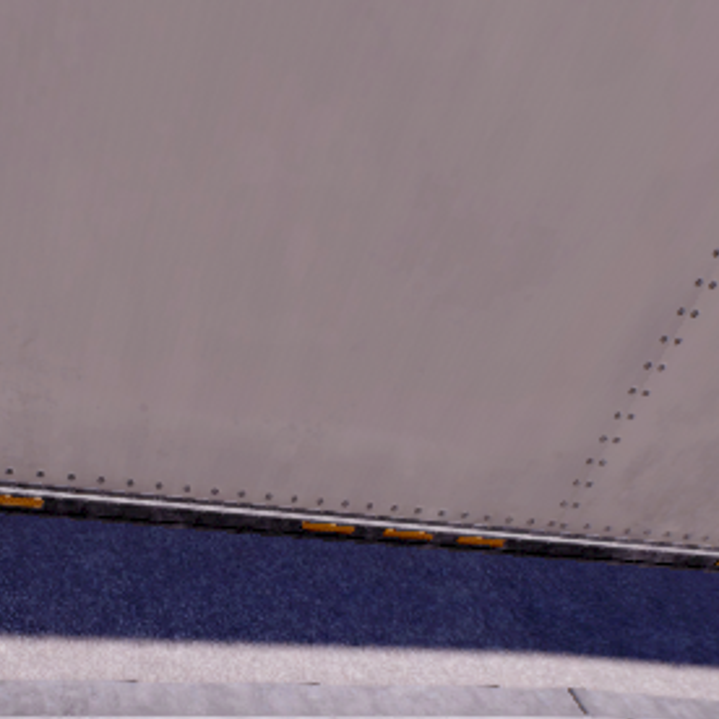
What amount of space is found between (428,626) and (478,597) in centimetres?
56

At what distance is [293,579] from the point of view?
5011mm

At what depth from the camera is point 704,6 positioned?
317 cm

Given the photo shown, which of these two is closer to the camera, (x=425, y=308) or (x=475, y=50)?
(x=475, y=50)

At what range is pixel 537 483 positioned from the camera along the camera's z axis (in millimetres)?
3972

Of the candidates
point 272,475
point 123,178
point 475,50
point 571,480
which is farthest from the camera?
point 571,480

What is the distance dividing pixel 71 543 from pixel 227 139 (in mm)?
2822

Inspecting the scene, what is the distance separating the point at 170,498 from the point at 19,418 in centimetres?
71

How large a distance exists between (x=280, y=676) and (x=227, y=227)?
247 centimetres

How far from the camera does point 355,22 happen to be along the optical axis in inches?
110

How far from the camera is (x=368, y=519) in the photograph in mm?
3743

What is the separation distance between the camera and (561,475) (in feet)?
13.1

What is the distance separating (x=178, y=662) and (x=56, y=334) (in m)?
2.04

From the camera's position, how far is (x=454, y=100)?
9.90 feet

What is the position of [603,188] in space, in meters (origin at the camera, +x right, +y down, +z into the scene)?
(0.81, -0.55, 3.36)

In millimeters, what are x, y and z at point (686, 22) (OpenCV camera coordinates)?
(978, -1000, 3176)

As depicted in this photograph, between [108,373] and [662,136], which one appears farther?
[662,136]

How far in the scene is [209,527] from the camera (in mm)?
3479

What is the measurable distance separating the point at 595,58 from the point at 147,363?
1.76 m

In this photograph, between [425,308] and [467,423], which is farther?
[467,423]

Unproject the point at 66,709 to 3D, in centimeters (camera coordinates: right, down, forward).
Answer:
(-134, 161, 346)

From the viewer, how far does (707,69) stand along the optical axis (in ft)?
10.8

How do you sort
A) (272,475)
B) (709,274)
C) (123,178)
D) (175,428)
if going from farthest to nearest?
(709,274) > (272,475) > (175,428) > (123,178)
